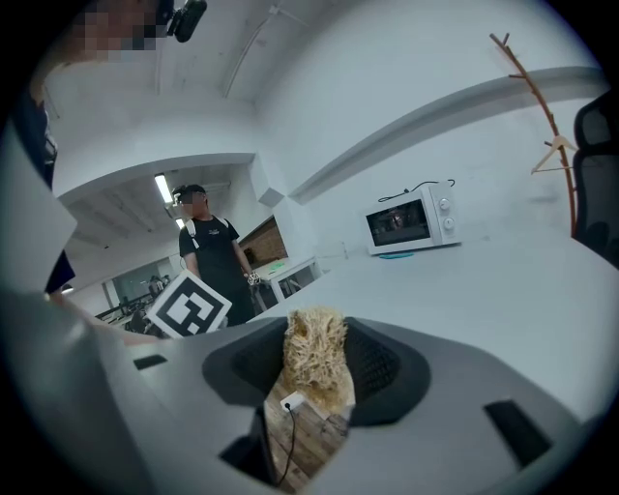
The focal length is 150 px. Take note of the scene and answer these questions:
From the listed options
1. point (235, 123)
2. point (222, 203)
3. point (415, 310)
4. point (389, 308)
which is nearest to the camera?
point (415, 310)

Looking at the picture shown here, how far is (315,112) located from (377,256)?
1.31 m

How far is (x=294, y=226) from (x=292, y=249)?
1.068 ft

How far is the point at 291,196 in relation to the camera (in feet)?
5.52

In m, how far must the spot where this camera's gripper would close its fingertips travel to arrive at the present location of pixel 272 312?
0.46

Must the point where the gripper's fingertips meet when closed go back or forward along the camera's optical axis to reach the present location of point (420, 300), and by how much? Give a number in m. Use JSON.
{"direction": "forward", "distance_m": 0.172}

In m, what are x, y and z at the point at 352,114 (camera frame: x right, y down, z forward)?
(0.287, -0.965, 0.831)

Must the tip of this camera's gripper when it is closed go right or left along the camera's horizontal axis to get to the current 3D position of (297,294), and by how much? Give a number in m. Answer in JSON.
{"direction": "left", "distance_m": 0.060}

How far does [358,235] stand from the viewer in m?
1.30

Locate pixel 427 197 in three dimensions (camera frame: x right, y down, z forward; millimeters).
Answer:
(432, -185, 457)

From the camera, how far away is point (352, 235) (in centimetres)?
135.3

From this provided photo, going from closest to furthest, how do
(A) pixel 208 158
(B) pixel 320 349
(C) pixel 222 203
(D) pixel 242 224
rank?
(B) pixel 320 349 → (A) pixel 208 158 → (D) pixel 242 224 → (C) pixel 222 203

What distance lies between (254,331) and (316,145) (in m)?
1.43

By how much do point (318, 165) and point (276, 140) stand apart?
30.75 inches

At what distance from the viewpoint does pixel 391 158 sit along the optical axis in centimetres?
89.0

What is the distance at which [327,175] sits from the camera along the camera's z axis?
1.34 metres

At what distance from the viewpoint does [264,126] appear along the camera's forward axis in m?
1.56

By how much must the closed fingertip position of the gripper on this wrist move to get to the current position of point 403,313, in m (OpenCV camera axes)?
(0.199, 0.090, 0.157)

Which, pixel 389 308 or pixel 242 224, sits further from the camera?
pixel 242 224

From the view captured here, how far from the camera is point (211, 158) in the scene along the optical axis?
50.37 inches

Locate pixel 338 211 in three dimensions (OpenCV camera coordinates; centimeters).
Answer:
(25.1, -34.3, 138.6)

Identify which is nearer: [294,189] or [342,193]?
[342,193]

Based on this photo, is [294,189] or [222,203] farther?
[222,203]

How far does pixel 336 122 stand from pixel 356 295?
124.6 cm

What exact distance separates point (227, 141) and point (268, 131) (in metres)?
0.53

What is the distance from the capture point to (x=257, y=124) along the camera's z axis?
5.248 ft

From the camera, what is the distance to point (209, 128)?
118.9 cm
